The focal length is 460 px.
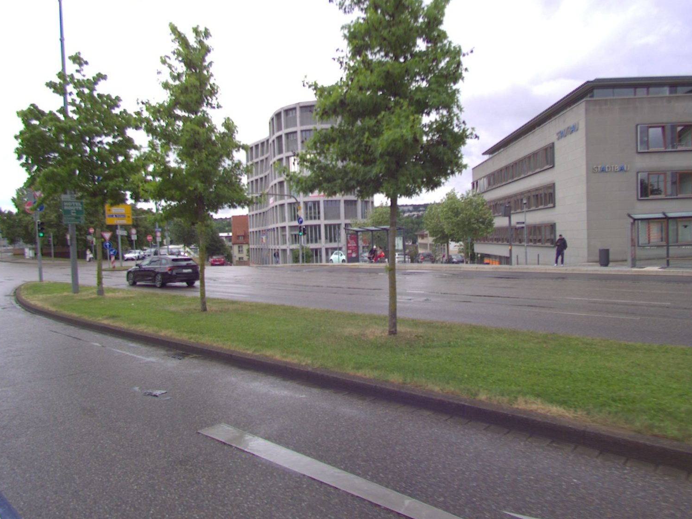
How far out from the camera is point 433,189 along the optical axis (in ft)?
28.1

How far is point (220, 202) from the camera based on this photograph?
11.4 m

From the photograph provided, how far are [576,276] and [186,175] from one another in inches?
768

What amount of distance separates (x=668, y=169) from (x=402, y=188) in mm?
33884

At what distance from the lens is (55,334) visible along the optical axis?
31.1 feet

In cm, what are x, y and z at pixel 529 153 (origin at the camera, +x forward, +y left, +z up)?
(4304, -1713, 956)

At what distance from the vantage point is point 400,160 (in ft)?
22.9

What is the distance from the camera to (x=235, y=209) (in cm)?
1165

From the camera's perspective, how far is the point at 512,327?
32.3 ft

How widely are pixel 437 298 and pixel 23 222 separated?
219 ft

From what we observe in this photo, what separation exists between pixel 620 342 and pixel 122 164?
1532 cm

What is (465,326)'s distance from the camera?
910 cm

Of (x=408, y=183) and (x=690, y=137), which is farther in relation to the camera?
(x=690, y=137)

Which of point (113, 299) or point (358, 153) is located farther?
point (113, 299)

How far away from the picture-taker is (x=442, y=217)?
118 ft

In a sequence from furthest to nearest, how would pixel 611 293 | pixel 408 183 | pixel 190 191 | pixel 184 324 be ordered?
pixel 611 293, pixel 190 191, pixel 184 324, pixel 408 183

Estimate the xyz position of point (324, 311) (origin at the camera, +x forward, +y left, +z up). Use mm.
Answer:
(11701, 531, -1275)

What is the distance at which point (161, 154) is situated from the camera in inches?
402

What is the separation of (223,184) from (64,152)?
688cm

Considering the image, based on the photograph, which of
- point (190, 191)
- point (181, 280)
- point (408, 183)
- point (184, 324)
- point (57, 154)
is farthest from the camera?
point (181, 280)

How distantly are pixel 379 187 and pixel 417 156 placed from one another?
832 mm

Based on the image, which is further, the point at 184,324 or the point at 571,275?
the point at 571,275

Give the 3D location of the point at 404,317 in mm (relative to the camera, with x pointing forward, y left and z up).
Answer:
(11532, -1468, -1391)
